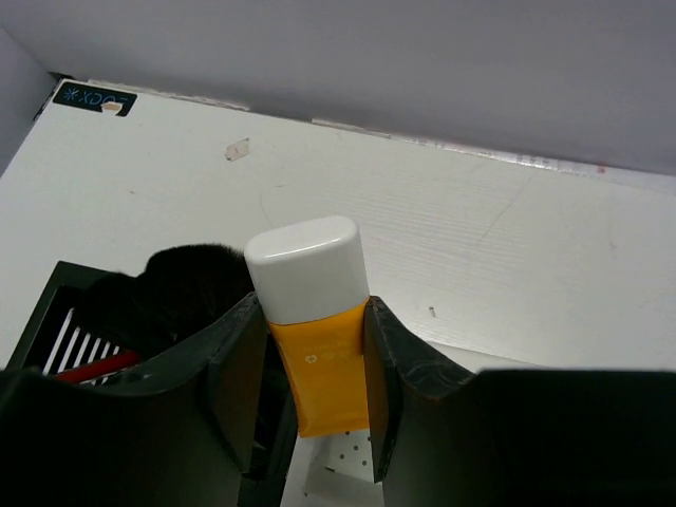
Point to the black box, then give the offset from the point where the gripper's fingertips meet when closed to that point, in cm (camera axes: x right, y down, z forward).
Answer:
[58, 307], offset (-17.5, 1.7, 12.3)

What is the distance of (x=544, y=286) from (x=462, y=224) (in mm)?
91

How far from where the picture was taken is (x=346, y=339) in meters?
0.140

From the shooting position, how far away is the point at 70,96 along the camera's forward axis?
511mm

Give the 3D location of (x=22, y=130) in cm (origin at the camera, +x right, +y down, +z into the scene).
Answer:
(-40.2, -16.6, 53.6)

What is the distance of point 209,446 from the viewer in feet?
0.266

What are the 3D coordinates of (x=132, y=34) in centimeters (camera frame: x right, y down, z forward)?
(-21.0, -23.8, 43.7)

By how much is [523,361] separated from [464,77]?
249 mm

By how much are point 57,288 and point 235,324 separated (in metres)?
0.220

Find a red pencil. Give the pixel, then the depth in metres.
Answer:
(97,365), 0.284 metres

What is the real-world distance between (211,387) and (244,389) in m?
0.031

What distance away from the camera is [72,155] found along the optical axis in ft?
1.566

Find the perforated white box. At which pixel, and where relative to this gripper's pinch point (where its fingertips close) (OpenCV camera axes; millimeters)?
(343,462), offset (16, 148, 182)

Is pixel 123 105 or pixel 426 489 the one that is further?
pixel 123 105

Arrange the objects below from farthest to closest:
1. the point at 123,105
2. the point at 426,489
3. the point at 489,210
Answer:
the point at 123,105, the point at 489,210, the point at 426,489

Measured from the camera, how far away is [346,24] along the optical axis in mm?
348

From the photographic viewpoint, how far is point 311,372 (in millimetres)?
146

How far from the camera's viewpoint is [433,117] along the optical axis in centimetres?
42.0

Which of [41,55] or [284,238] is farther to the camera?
[41,55]

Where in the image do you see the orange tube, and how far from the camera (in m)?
(317, 364), 0.144 m

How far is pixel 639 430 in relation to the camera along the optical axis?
31 mm
